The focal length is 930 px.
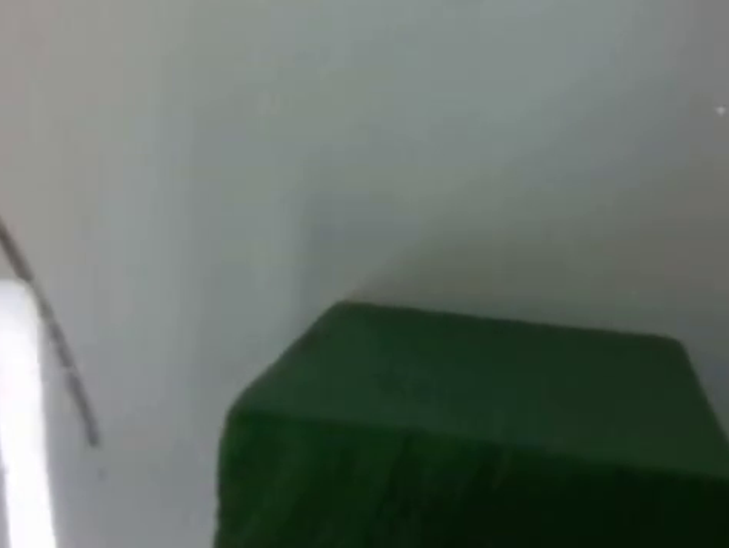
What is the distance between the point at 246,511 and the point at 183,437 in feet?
0.18

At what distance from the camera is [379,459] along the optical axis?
0.10 metres

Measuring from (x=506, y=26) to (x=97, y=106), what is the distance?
6.3cm

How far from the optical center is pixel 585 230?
132 millimetres

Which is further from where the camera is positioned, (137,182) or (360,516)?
(137,182)

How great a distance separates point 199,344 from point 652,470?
0.08 m

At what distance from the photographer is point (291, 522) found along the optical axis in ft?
0.32

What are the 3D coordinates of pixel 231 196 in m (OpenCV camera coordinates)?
(-0.020, -0.012, 0.142)

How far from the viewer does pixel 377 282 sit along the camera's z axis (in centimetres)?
14.0

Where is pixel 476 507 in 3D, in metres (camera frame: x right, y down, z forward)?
(0.011, 0.023, 0.092)

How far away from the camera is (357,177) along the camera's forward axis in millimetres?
138

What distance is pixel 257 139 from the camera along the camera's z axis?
0.459ft

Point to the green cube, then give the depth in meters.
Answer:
(471, 473), 0.092 meters

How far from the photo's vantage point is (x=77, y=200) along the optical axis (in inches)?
5.82

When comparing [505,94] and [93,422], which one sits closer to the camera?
[505,94]

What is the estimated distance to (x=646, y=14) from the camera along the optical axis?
0.12 metres

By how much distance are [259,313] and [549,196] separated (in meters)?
0.05

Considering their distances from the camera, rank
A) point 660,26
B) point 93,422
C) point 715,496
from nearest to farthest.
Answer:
point 715,496 < point 660,26 < point 93,422
